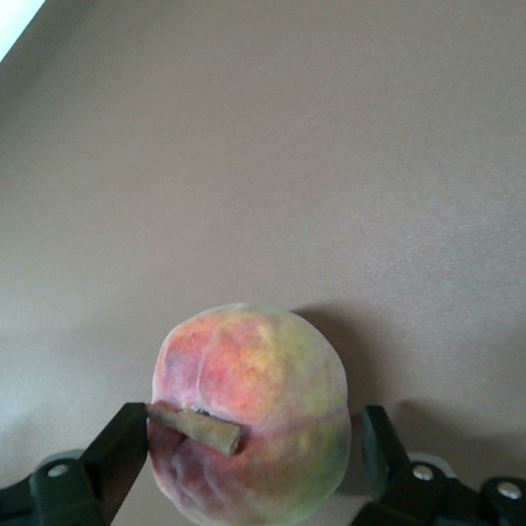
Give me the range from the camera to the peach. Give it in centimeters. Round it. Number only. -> 13
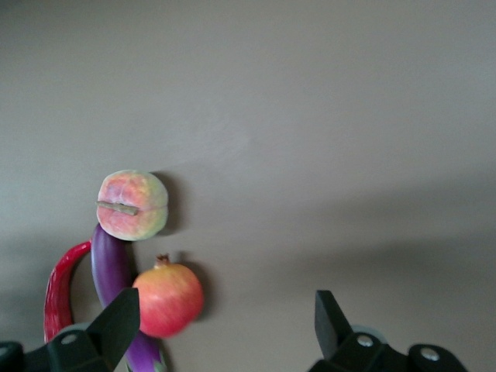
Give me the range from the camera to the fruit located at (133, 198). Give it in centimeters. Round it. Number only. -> 30
